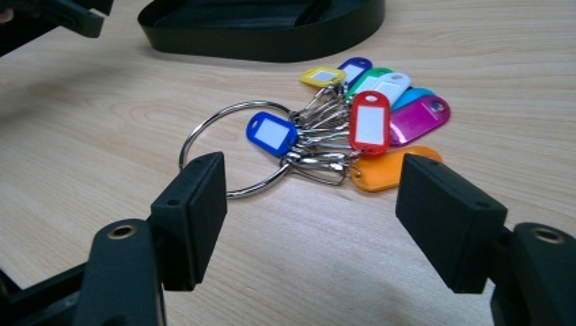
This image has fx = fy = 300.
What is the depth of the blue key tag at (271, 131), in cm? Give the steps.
True size ≈ 2.1 cm
Opposite edges: (262, 148), (279, 119)
Size in the image = sqrt((279 - 262)^2 + (148 - 119)^2) = 34 px
Distance = focal length * true size / size in the image = 300 * 2.1 / 34 = 18.5 cm
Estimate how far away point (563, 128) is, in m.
0.152
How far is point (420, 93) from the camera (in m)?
0.180
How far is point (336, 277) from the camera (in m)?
0.125
